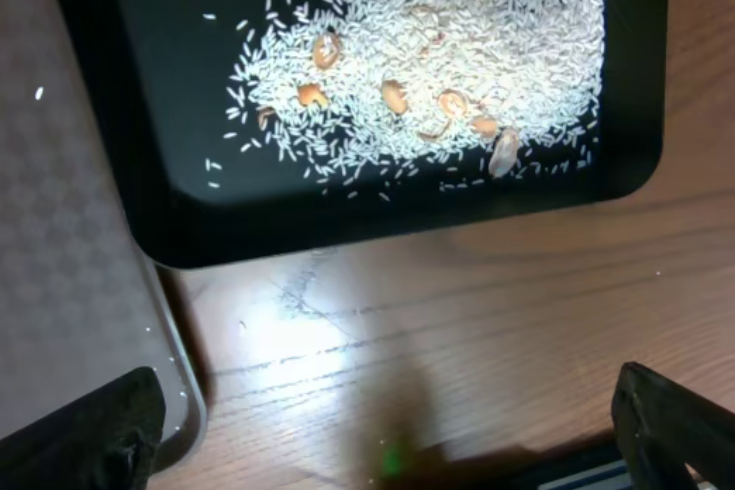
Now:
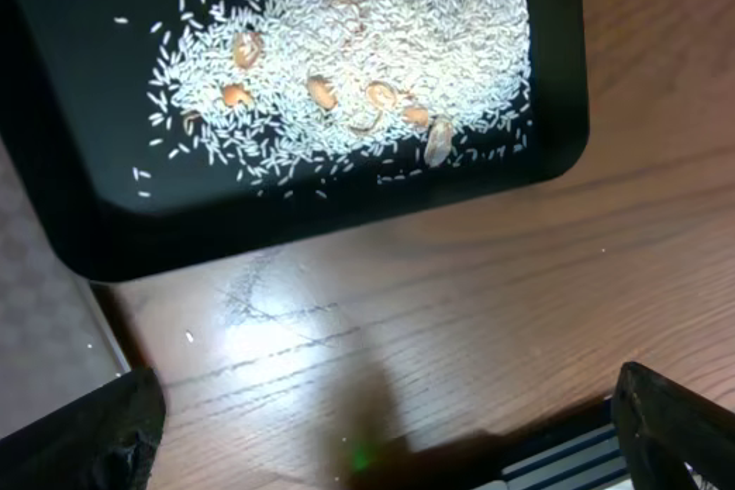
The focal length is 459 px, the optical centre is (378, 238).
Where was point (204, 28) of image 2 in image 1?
[287, 28]
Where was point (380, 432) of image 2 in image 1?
[416, 439]
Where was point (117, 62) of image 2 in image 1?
[201, 56]
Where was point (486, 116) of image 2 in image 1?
[553, 130]
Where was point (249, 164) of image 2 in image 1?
[317, 162]
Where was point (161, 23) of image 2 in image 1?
[246, 21]
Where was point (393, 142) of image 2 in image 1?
[459, 151]
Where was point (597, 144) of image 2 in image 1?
[661, 166]
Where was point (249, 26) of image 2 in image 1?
[331, 28]
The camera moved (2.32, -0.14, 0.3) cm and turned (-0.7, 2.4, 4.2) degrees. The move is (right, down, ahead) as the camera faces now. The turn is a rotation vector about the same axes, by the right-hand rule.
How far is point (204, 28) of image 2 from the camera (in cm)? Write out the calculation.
In image 1: (287, 28)
Lens distortion: small
Corrected for the turn = (287, 28) rotated by (0.7, -2.4, -4.2) degrees = (251, 27)
Parallax in x = 251 - 204 = 47 px
Pixels from centre = 251 - 378 = -127 px
Depth = (focal length * move right - pixels from centre * move ahead) / parallax = (459 * 2.32 - (-127) * 0.3) / 47 = (1064.88 - (-38.1)) / 47 = 1102.98 / 47 = 23.5 cm
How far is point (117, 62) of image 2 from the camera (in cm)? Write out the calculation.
In image 1: (201, 56)
Lens distortion: small
Corrected for the turn = (201, 56) rotated by (0.7, -2.4, -4.2) degrees = (164, 61)
Parallax in x = 164 - 117 = 47 px
Pixels from centre = 164 - 378 = -214 px
Depth = (focal length * move right - pixels from centre * move ahead) / parallax = (459 * 2.32 - (-214) * 0.3) / 47 = (1064.88 - (-64.2)) / 47 = 1129.08 / 47 = 24.0 cm
